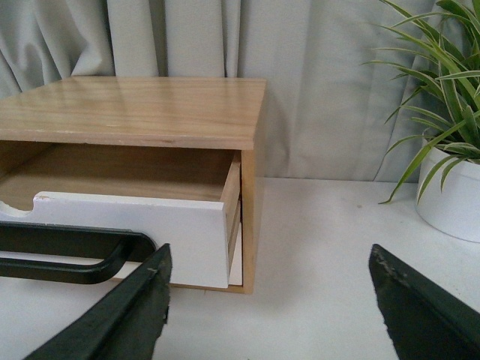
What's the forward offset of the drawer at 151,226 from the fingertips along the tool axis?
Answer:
Around 9.1 centimetres forward.
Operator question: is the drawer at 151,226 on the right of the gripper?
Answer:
no
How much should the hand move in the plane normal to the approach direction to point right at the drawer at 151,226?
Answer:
The gripper should go 7.1 centimetres left and 6.1 centimetres down.
